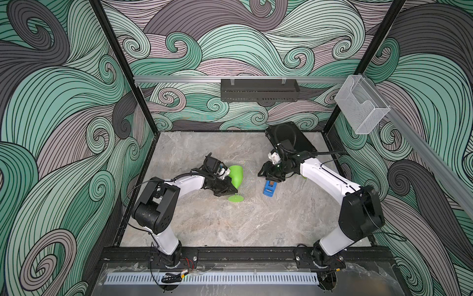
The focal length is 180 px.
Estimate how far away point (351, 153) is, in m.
1.02
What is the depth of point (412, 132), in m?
0.66
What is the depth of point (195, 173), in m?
0.67
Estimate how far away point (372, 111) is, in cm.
74.6
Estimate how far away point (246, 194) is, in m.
0.93
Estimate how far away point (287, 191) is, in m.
0.95
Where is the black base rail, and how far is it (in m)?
(112, 255), 0.764 m
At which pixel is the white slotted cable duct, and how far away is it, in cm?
(285, 278), 71.0 cm
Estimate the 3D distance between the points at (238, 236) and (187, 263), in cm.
23.3
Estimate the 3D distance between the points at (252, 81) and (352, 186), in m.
0.71
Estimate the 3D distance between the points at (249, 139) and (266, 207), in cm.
46.5
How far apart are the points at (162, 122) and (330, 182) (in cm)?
108.1
